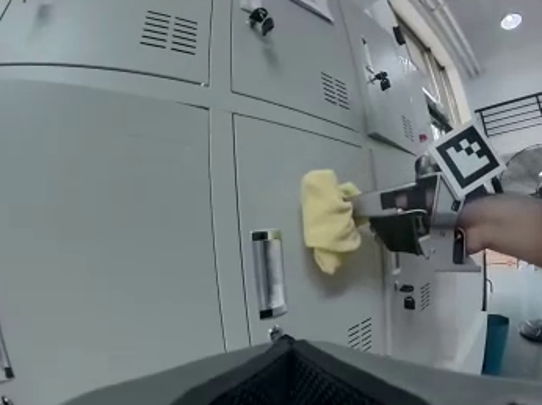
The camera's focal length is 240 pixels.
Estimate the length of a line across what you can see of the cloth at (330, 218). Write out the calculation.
Real size ~ 12.8 cm
Endpoints: (329, 170), (333, 273)
Size in pixels = sqrt((333 - 329)**2 + (273 - 170)**2) = 103 px
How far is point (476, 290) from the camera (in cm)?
78.0
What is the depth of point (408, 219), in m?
0.266
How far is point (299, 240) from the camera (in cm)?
31.9
